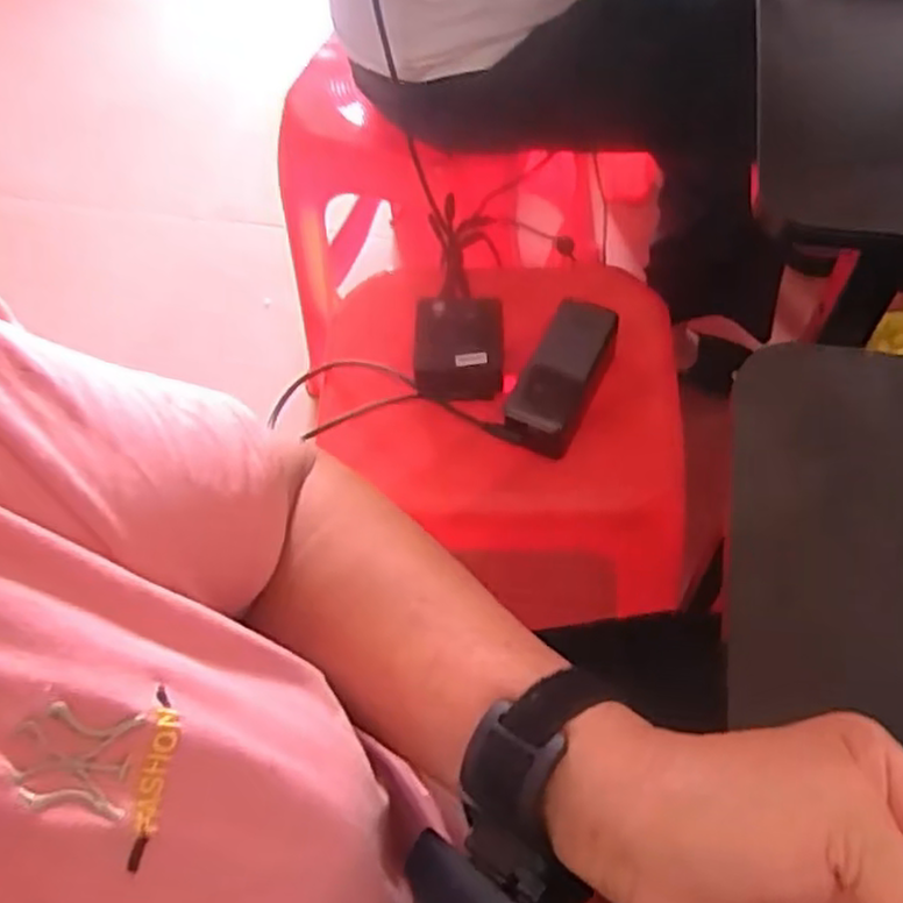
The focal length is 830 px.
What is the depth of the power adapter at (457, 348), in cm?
70.2
